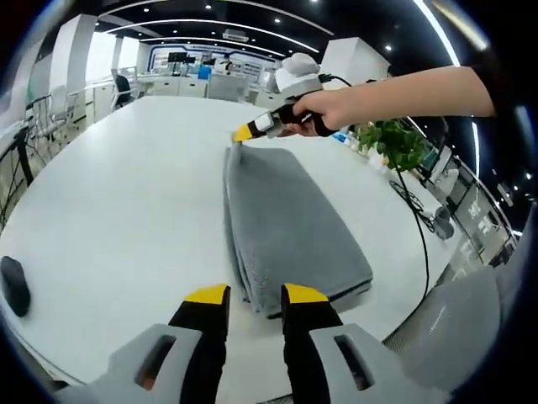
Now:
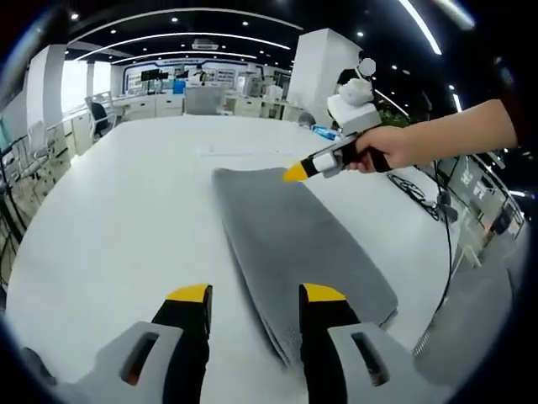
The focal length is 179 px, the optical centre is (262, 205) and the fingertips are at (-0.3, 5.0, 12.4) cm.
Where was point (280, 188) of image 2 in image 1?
[285, 174]
